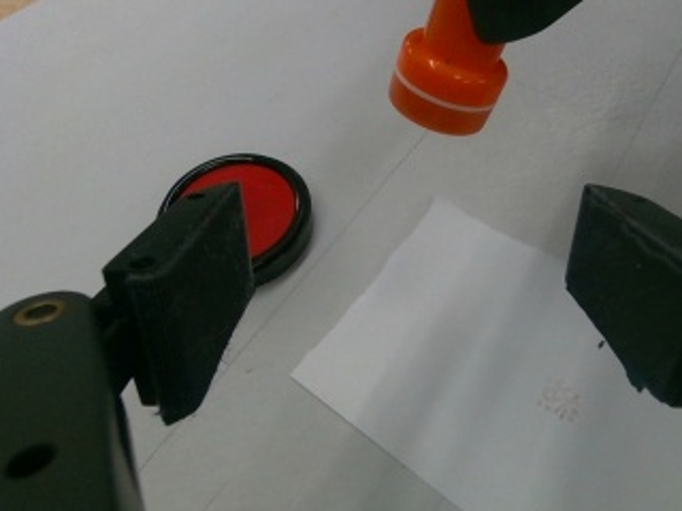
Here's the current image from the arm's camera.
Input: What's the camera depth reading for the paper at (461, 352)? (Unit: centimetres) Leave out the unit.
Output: 17.8
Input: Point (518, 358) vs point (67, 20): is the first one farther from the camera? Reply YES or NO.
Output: NO.
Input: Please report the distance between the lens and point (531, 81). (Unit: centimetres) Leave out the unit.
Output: 25.6
